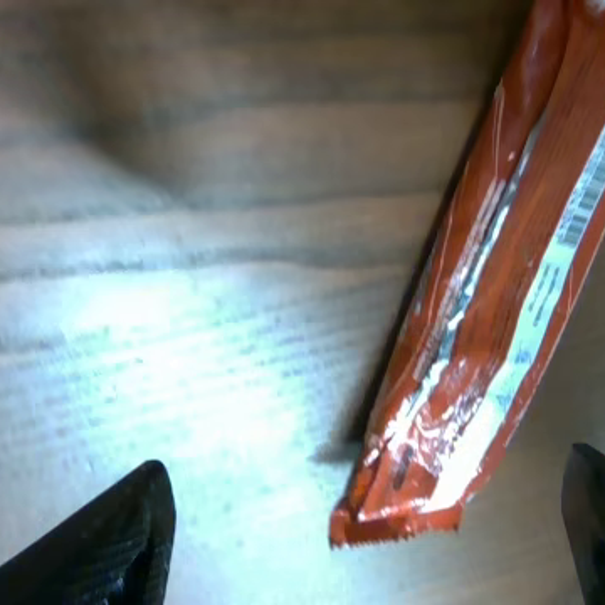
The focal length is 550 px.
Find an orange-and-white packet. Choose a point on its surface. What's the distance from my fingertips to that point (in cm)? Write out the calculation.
Where the fingertips would meet: at (351, 500), depth ≈ 9.5 cm
Orange-and-white packet: at (583, 84), depth ≈ 13.8 cm
Ahead = object depth - fingertip depth = 13.8 - 9.5 = 4.3 cm
Right of the fingertips ≈ 5.9 cm
Down from the fingertips ≈ -9.0 cm
Straight-line distance = √(ahead² + right² + down²) = √(4.3² + 5.9² + (-9.0)²) = 11.6 cm
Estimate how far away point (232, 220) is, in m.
0.141
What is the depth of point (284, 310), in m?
0.157
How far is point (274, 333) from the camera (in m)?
0.160
